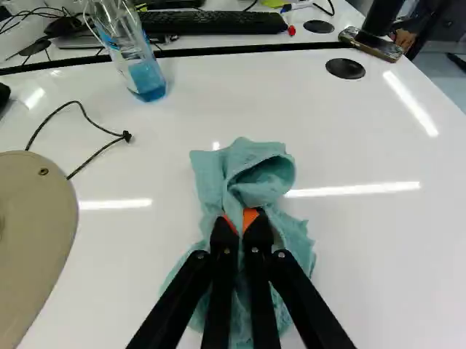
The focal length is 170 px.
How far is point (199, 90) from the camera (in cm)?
36.2
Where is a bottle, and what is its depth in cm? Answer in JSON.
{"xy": [143, 68], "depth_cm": 29.8}
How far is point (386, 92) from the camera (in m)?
0.36
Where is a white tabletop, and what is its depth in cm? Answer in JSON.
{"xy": [394, 241], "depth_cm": 21.1}
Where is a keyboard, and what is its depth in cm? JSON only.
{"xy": [218, 23], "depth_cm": 46.4}
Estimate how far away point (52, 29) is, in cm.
43.3
